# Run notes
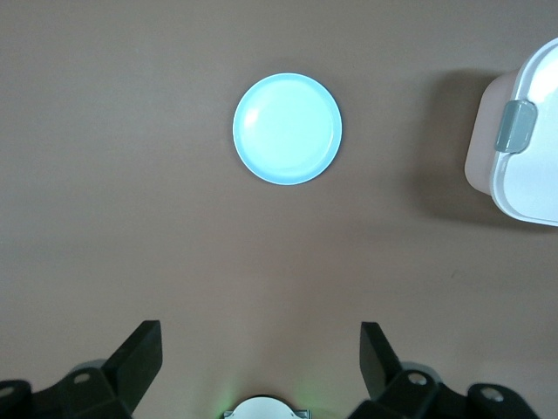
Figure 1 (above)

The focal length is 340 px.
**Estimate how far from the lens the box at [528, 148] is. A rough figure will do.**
~436 mm

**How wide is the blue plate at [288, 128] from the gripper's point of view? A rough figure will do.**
~187 mm

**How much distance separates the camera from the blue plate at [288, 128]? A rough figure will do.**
~585 mm

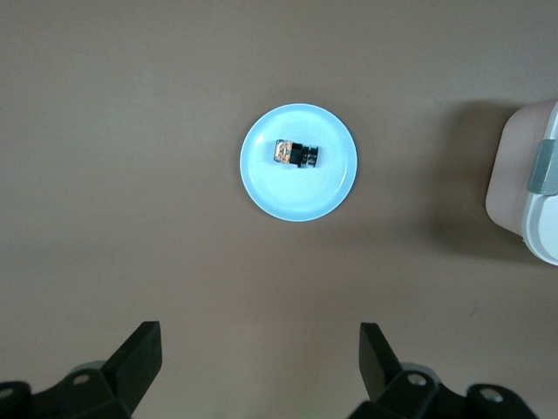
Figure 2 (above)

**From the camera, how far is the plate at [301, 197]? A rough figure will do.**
~560 mm

